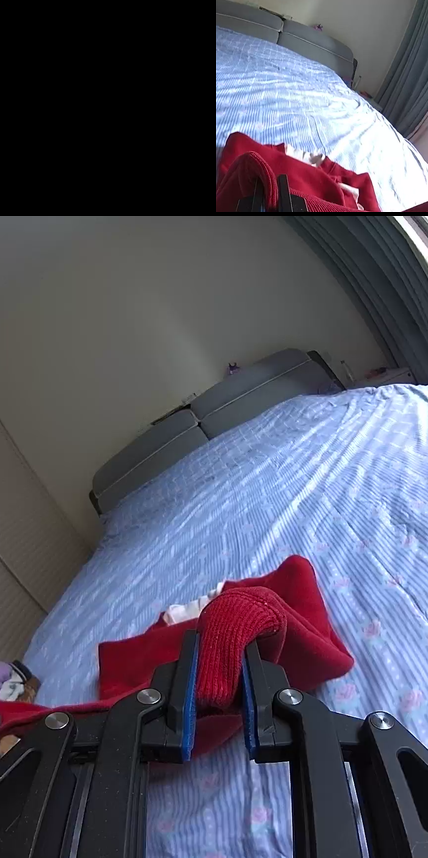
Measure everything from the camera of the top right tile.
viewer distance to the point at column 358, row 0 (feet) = 7.2
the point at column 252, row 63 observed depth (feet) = 3.4
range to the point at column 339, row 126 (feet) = 2.3
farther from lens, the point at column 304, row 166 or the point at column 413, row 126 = point at column 413, row 126
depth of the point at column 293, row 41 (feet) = 6.1
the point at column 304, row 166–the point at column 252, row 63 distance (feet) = 2.8
